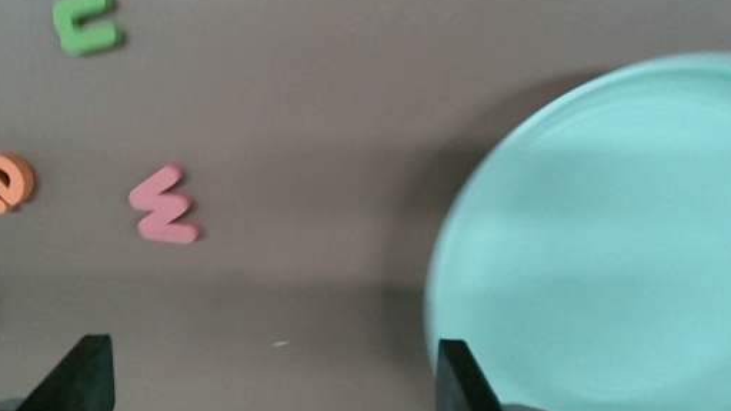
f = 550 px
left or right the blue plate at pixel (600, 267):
Right
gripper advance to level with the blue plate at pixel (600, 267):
82 millimeters
